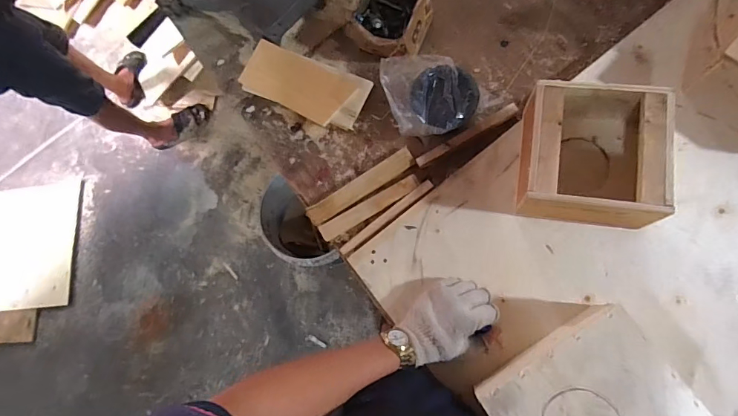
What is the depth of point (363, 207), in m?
0.69
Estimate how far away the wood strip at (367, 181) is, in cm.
70.7
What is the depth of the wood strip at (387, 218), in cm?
68.7
